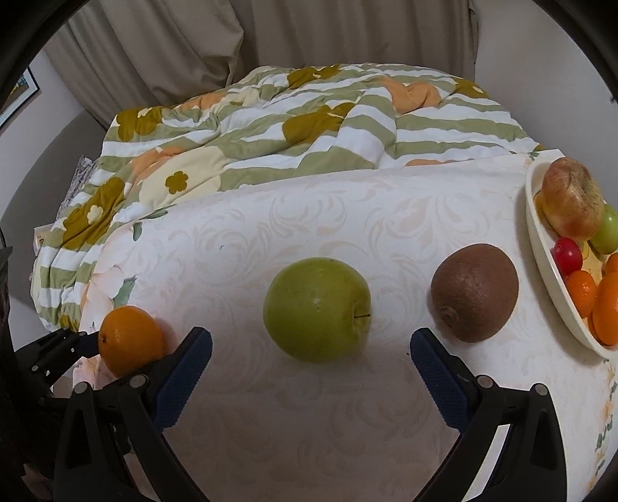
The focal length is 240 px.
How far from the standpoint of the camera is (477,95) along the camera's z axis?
0.54 meters

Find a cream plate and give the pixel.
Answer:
(549, 267)

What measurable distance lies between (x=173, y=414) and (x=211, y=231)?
0.16m

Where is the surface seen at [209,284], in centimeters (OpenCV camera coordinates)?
(-7.7, 1.6, 17.1)

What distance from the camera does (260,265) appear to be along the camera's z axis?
170 mm

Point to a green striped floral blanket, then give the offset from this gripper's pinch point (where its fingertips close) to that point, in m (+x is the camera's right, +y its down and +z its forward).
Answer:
[290, 128], offset (-0.049, -0.371, 0.385)

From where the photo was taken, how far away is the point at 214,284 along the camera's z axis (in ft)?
0.56

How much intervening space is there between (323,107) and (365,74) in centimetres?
33.1

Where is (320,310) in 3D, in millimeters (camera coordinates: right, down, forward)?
(5, 20, 98)

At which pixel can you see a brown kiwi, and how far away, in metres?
[475, 292], 0.097 metres

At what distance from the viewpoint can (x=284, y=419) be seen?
11.9 centimetres

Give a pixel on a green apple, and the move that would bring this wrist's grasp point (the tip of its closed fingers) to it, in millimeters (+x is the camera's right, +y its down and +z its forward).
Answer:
[316, 307], offset (2, -18, -31)

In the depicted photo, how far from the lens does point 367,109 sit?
46.4 cm

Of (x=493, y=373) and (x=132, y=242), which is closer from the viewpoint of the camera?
(x=493, y=373)

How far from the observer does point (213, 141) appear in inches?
24.01

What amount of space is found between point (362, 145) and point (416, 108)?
358 millimetres

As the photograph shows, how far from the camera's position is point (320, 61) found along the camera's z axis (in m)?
0.87

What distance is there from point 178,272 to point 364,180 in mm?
178

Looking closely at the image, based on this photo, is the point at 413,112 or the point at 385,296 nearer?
the point at 385,296

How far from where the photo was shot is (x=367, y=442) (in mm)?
104

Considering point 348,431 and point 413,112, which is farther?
point 413,112
